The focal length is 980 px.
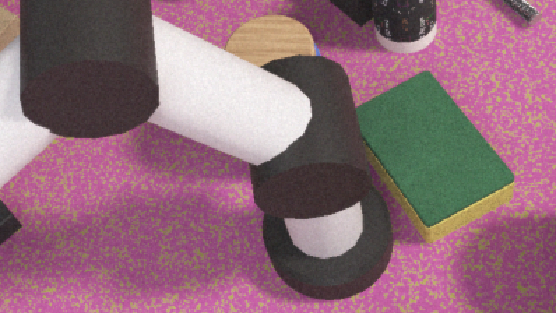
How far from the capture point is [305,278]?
0.694 meters

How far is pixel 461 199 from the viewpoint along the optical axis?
27.74 inches

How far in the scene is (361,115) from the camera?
0.748 metres

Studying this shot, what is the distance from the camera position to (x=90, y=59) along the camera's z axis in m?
0.443

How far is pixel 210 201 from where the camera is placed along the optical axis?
770mm

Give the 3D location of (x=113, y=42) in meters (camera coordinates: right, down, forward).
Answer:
(-0.076, -0.053, 0.452)

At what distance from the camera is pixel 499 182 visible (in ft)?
2.319

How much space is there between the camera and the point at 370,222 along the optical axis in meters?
0.705

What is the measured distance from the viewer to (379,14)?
77.9 cm

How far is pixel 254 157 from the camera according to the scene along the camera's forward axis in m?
0.563
